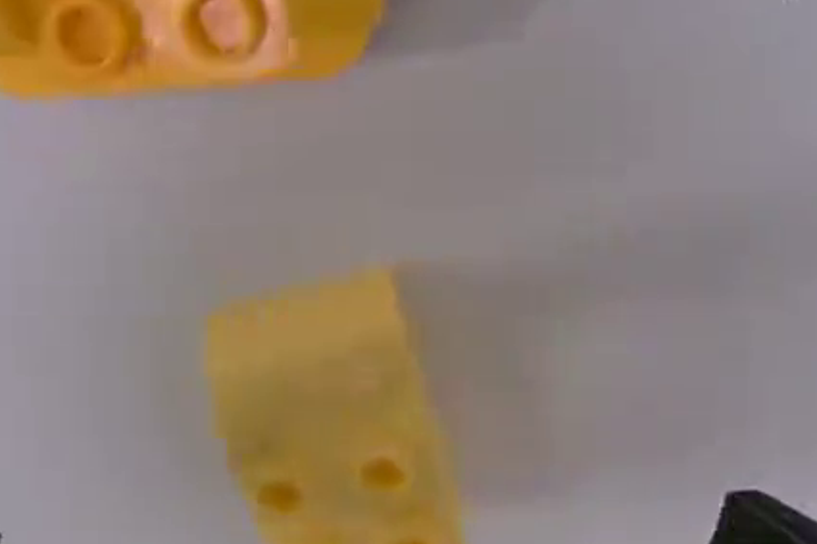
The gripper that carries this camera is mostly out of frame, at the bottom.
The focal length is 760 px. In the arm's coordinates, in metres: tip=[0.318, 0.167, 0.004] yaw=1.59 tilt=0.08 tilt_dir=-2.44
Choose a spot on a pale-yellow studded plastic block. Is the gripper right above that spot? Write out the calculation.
Pale-yellow studded plastic block: at (325, 421)
Where the gripper would land: (364, 442)
Gap right in the image ≈ -0.006 m
Gap up in the image ≈ 0.004 m
Image right, in the arm's axes = (cos(yaw), sin(yaw)) = (cos(1.59), sin(1.59)) = (-0.019, 1.000)
Image up, in the arm's axes = (-sin(yaw), cos(yaw)) = (-1.000, -0.019)
Move = gap right × image right + gap up × image up = -0.006 × (-0.019, 1.000) + 0.004 × (-1.000, -0.019) = (-0.004, -0.006) m
New position = tip + move = (0.318, 0.167) + (-0.004, -0.006) = (0.314, 0.161) m
Distance to move = √((-0.004)² + (-0.006)²) = 0.007 m
Lined up (within 0.02 m)? 0.007 < 0.02, so yes
